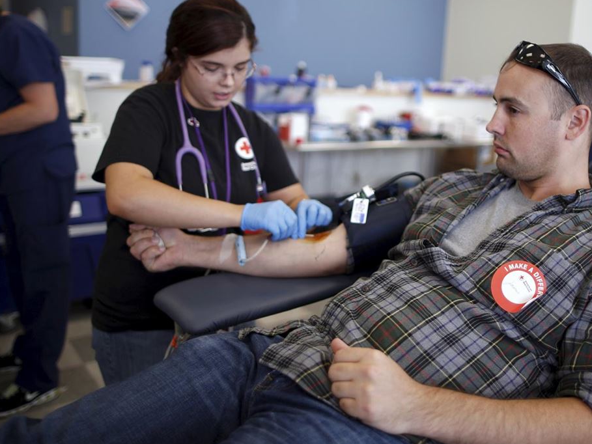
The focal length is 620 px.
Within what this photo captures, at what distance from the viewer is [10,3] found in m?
5.45

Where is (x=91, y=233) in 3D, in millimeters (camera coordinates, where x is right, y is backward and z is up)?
(-904, -2779, -50)

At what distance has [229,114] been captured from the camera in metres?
1.52

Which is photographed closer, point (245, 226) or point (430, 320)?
point (430, 320)

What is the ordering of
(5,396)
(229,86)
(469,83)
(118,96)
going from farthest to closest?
1. (469,83)
2. (118,96)
3. (5,396)
4. (229,86)

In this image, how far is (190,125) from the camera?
4.67 ft

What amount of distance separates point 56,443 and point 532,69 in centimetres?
106

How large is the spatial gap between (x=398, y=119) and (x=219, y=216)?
3329 mm

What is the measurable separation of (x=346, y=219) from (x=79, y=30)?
3.35m

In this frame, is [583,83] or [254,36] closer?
[583,83]

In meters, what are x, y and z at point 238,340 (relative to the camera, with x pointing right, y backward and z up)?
(-0.11, -1.16, -0.22)

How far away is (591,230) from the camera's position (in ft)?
3.66

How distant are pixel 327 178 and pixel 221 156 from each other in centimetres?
316

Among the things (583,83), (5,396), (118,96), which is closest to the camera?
(583,83)

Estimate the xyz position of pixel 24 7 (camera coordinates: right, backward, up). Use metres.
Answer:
(-2.16, -5.03, 1.71)

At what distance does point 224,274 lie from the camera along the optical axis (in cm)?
133

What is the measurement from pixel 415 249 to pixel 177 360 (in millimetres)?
532

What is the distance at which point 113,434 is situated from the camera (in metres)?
0.95

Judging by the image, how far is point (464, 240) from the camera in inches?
50.0

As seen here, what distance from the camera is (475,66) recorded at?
609 centimetres

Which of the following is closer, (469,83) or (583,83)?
(583,83)

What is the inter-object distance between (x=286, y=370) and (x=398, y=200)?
0.60 meters

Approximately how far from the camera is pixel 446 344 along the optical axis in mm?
1043
